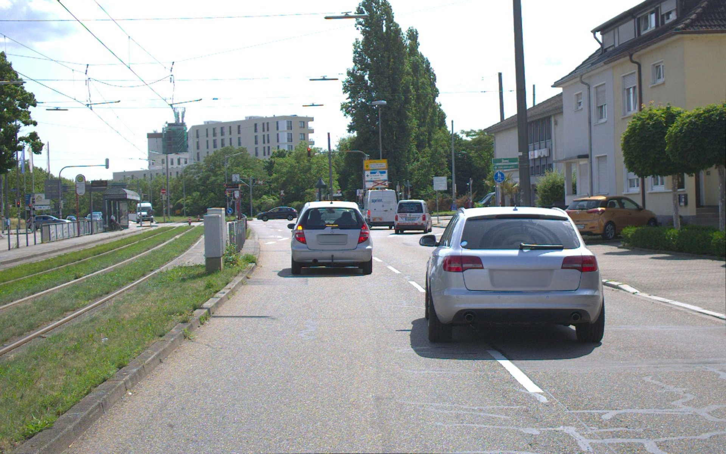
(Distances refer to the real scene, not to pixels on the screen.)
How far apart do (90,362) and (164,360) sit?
1104mm

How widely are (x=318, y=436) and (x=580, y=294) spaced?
189 inches

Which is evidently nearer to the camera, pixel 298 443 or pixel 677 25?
pixel 298 443

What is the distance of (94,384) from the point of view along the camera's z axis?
10.6 meters

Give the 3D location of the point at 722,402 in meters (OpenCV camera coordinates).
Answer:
(2.80, 1.38, 10.04)

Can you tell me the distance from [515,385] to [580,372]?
4.08 ft

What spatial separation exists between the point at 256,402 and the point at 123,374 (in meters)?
1.25

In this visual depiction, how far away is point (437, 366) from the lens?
12.2 m

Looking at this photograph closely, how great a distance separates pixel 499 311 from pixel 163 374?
330 cm

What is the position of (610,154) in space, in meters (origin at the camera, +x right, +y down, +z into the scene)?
(10.40, -2.83, 53.89)

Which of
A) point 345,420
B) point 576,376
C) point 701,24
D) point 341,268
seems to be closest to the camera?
point 345,420

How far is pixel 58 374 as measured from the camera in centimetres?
1170

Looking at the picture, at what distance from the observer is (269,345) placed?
45.8 feet

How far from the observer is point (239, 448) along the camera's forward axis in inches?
320

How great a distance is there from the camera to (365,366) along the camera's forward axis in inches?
475

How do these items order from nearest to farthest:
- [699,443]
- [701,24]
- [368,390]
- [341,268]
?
[699,443] < [368,390] < [341,268] < [701,24]

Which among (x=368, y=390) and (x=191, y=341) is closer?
(x=368, y=390)

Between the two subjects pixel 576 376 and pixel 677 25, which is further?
pixel 677 25

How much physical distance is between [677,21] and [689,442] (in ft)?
131

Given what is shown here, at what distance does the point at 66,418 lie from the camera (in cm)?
897

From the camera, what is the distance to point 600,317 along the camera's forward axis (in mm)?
12571

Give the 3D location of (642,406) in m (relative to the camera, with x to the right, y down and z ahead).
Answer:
(2.13, 1.38, 9.79)

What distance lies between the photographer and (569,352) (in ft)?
43.0
